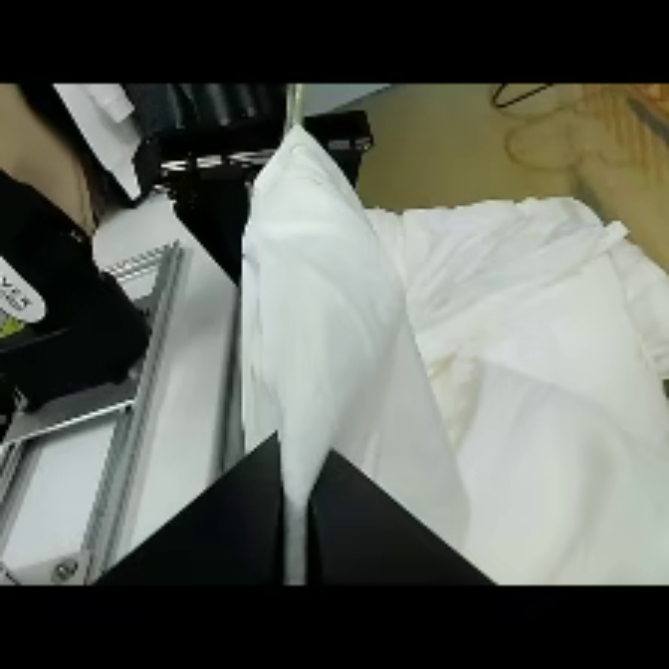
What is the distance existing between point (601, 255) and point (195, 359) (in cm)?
39.5

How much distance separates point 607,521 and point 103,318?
49.8 cm

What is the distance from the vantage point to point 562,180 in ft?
2.30

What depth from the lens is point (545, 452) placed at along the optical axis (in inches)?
13.86

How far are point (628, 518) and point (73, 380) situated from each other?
1.758 ft

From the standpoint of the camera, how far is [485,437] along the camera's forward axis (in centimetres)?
36.9

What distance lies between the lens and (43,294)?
2.055ft

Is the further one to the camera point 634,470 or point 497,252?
point 497,252

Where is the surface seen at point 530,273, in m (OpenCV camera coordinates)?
(0.173, -0.069, 0.495)

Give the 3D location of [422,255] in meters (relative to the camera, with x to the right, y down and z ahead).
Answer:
(0.112, -0.096, 0.582)

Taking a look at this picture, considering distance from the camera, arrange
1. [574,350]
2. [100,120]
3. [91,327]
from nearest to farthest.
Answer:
[574,350] → [91,327] → [100,120]

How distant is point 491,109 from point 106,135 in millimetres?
529

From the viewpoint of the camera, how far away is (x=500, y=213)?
1.914 feet

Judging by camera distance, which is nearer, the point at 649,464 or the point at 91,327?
the point at 649,464

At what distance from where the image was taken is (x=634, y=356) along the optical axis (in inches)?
17.65

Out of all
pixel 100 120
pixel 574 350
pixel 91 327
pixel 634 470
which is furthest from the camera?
pixel 100 120

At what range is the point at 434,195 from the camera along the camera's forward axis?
2.552ft

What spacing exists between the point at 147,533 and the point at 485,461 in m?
0.30

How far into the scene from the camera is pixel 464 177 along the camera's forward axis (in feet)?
2.55

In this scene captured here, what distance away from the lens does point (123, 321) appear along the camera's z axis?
70.0 centimetres

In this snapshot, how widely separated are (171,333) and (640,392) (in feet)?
1.60

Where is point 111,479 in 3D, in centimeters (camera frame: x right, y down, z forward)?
(-16.0, 10.0, 61.7)
